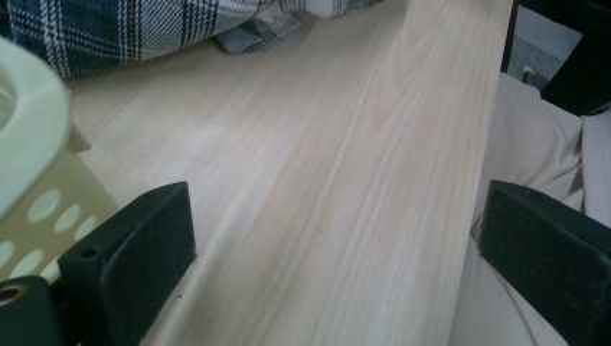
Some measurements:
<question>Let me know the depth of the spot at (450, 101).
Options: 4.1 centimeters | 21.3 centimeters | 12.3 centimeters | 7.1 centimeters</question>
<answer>21.3 centimeters</answer>
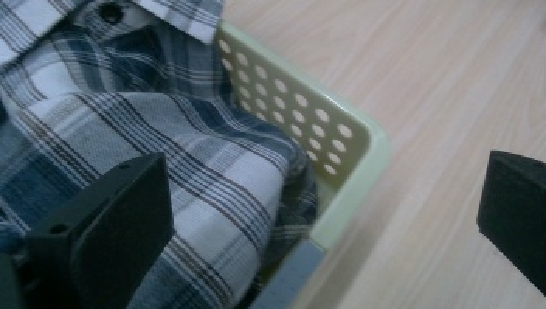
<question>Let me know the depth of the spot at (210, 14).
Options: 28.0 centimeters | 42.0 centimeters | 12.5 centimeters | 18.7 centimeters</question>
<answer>18.7 centimeters</answer>
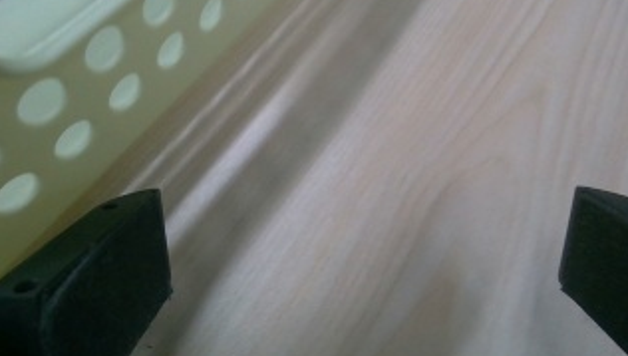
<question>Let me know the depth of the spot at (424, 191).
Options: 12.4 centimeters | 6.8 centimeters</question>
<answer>12.4 centimeters</answer>
